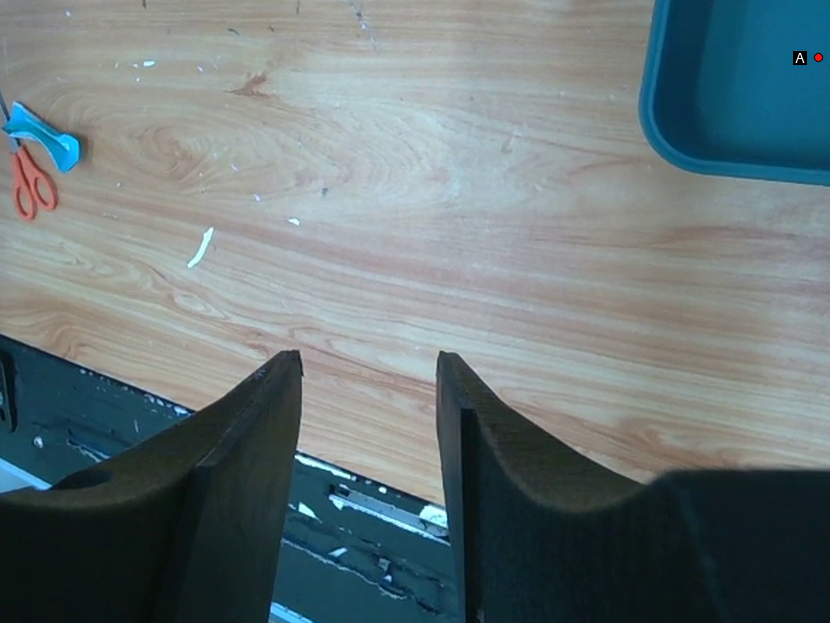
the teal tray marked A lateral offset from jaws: right by 14.7 cm
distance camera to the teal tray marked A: 20.1 cm
